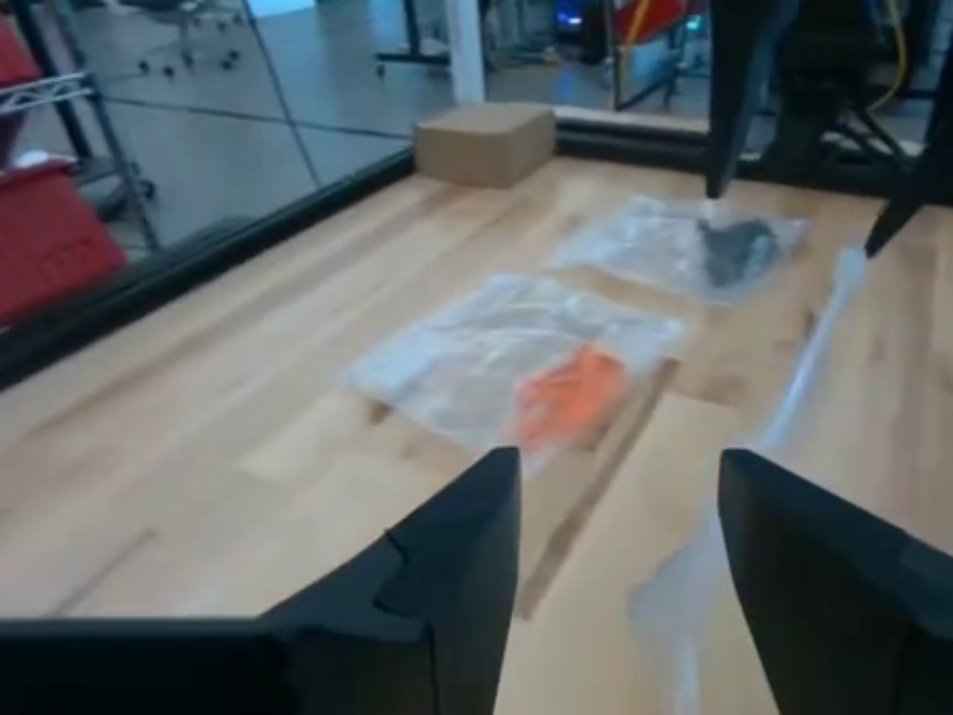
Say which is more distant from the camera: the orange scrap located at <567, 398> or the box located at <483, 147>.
the box

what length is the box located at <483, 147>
14.2 centimeters

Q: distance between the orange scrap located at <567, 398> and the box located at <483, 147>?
35.4 centimeters

